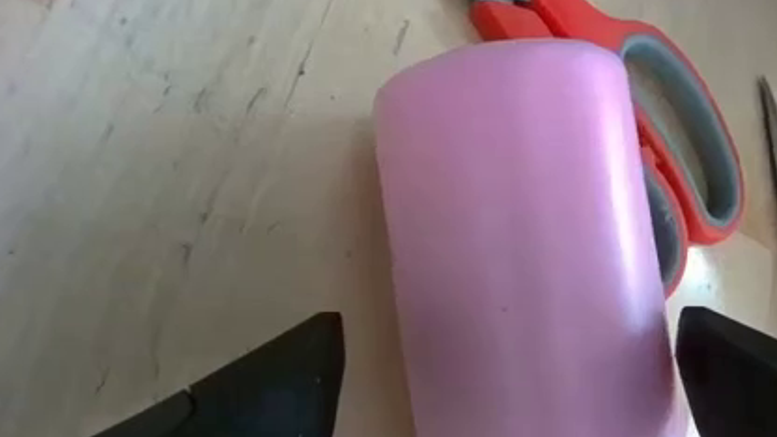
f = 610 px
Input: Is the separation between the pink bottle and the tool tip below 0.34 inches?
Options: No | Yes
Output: No
